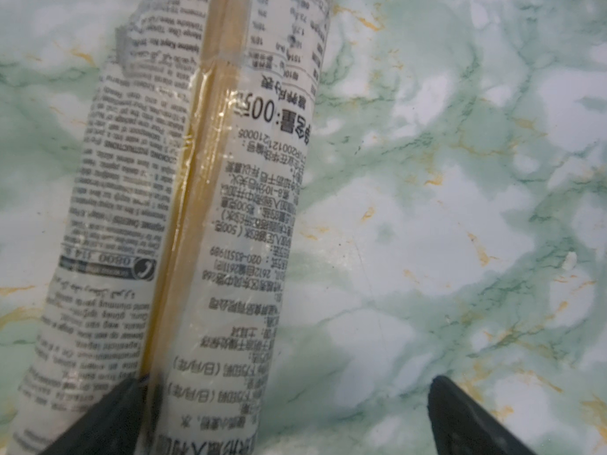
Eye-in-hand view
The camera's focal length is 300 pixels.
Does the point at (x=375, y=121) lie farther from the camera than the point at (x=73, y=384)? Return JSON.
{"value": true}
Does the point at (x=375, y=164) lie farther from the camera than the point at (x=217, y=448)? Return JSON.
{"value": true}
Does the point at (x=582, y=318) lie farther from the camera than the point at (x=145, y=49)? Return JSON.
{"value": true}
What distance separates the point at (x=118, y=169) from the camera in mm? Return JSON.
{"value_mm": 88}
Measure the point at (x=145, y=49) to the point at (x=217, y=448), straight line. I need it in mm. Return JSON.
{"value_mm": 124}
